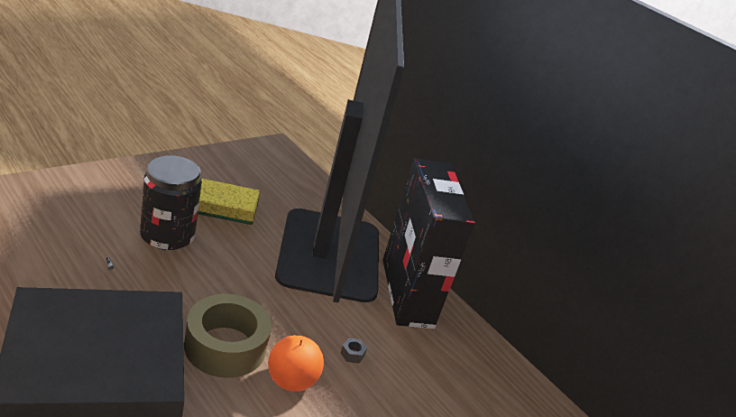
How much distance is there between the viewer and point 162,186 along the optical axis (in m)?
1.101

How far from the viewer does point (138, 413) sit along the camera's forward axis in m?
0.875

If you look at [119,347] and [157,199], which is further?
[157,199]

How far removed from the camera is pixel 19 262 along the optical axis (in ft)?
3.514

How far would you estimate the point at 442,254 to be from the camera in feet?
3.529

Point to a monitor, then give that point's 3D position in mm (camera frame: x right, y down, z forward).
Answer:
(350, 180), at (-26, -41, 1088)

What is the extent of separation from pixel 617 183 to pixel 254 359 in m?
0.639

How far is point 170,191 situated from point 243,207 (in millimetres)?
181

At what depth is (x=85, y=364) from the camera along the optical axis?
2.922 feet

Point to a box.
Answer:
(426, 243)

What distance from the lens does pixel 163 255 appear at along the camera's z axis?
1157 millimetres

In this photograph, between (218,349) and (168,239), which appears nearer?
(218,349)

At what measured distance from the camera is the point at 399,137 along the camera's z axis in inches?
61.91

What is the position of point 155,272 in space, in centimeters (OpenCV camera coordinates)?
(-32.7, 9.8, 112.1)

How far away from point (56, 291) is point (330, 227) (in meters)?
0.425

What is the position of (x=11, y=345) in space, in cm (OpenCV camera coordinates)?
(-43.5, 16.7, 88.8)

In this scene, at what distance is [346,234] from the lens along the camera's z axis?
3.155ft

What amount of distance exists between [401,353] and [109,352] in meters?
0.420

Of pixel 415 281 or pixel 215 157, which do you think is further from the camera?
pixel 215 157
